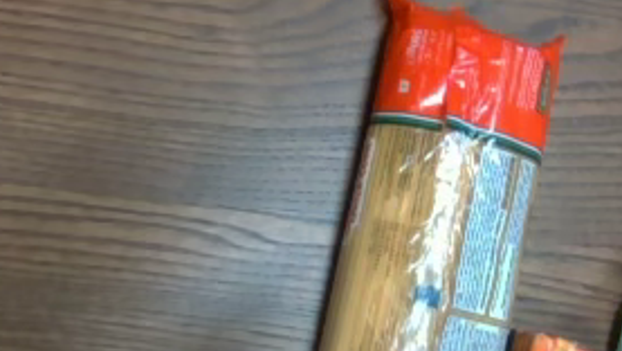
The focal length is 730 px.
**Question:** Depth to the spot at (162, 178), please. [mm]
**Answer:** About 346 millimetres

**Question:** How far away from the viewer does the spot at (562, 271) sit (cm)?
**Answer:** About 37.0 centimetres

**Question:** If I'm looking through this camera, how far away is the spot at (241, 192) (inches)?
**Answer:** About 13.8 inches

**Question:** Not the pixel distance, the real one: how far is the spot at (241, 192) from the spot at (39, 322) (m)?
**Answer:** About 0.111 metres

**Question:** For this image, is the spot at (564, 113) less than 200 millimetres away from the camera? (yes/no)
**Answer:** No

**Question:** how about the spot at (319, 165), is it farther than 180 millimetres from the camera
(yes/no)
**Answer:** Yes

